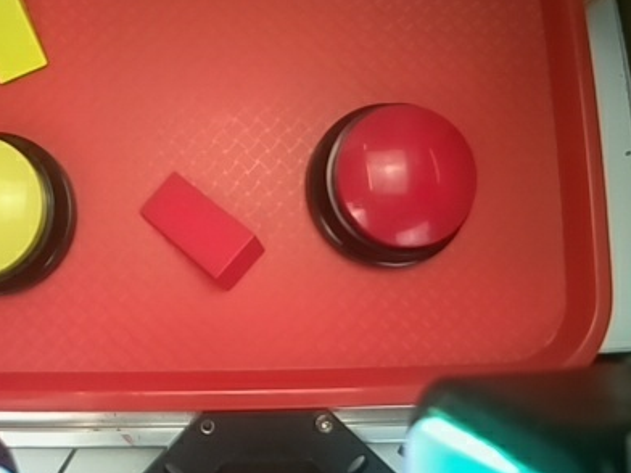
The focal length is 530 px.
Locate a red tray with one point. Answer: (218, 359)
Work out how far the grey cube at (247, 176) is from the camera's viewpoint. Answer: I don't see any grey cube in this image.
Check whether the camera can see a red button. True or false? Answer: True
